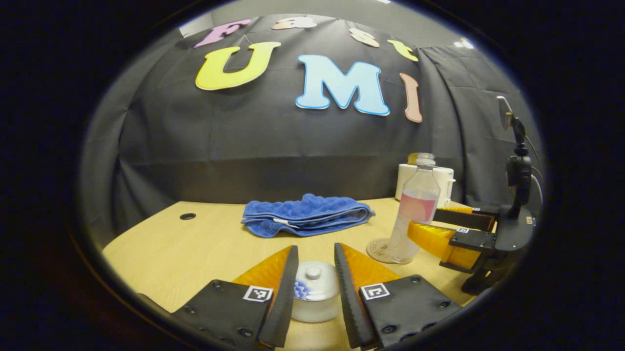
How far off is the spot at pixel (399,117) from whoever took this picture? Tell me briefly.
Maybe 20.9in.

So how far away from us is the spot at pixel (309,110) in this picture? Tell me briefly.
It's 19.4in away.

How much further from the lens than the spot at pixel (327,266) is the spot at pixel (260,106)? Tell me briefly.
The spot at pixel (260,106) is 13.4in farther back.

